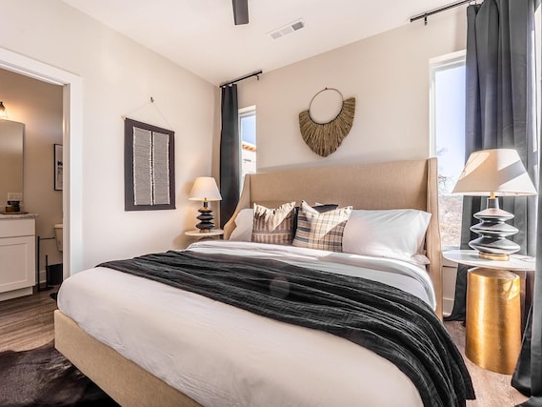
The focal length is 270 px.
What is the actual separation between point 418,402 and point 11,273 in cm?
384

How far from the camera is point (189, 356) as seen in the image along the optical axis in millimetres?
875

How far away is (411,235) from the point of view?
76.1 inches

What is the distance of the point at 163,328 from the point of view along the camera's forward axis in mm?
977

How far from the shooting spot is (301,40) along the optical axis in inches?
112

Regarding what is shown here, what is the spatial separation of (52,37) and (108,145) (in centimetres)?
94

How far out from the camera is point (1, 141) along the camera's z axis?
321 centimetres

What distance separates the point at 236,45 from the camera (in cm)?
294

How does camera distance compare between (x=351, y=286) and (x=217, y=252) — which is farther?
(x=217, y=252)

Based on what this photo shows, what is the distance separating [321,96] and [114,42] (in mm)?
2194

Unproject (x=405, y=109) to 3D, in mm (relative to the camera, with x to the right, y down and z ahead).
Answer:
(1271, -894, 2610)

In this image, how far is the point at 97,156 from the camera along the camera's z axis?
8.50 ft

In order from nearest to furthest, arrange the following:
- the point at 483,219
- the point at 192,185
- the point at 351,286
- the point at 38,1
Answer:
the point at 351,286 → the point at 483,219 → the point at 38,1 → the point at 192,185

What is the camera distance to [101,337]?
1.21 meters

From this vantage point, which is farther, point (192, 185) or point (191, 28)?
point (192, 185)

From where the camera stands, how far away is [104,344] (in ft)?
4.02

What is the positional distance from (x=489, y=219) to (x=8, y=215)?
4.35 metres

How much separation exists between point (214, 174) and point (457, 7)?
10.2 feet

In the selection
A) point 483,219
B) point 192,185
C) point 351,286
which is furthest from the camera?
point 192,185

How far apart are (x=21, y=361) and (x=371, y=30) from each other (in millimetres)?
3840

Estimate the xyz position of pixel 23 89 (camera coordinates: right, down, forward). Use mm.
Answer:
(-3073, -1417, 3370)

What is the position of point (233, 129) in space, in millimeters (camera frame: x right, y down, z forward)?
(-495, -985, 3630)
